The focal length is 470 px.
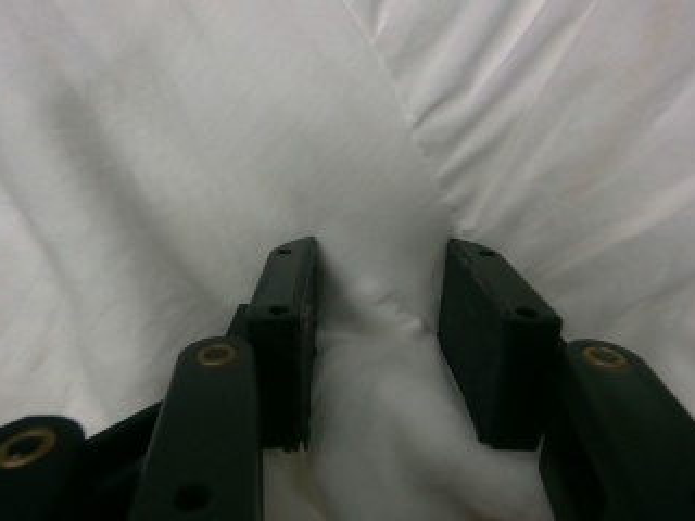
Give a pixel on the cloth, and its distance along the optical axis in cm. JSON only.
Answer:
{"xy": [144, 163], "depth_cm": 13.7}

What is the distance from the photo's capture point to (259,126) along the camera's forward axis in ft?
0.43

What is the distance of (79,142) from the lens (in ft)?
0.46

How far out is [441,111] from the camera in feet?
0.42

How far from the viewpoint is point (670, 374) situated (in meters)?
0.12

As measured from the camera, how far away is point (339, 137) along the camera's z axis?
0.421 ft

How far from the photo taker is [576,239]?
12.4 cm

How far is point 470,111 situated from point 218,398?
0.10 metres

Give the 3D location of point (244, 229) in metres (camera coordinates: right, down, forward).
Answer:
(-0.029, -0.009, 0.131)

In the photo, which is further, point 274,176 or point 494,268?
point 274,176

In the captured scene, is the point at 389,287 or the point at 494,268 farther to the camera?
the point at 389,287

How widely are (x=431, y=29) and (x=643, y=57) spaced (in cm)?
5.7

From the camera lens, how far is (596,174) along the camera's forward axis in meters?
0.12

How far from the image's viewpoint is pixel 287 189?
130mm

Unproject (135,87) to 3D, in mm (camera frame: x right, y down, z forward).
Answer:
(-65, -53, 142)

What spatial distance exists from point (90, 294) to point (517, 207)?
0.12 m
